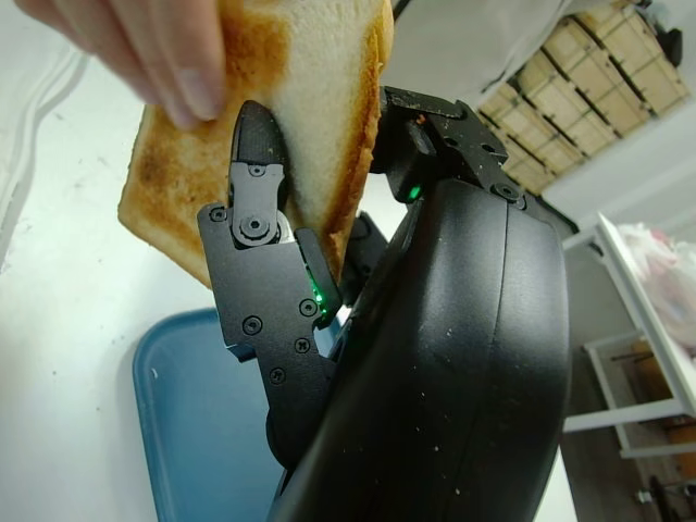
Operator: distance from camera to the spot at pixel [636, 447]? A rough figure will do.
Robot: 174 centimeters
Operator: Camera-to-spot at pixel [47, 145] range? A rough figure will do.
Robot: 25 centimeters
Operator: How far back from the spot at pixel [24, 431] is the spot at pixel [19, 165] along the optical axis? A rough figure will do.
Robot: 6 centimeters
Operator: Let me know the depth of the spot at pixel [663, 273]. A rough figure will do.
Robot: 113 centimeters
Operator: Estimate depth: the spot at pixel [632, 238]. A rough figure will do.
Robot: 134 centimeters
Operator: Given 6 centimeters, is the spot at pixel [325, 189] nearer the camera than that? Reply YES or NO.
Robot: NO
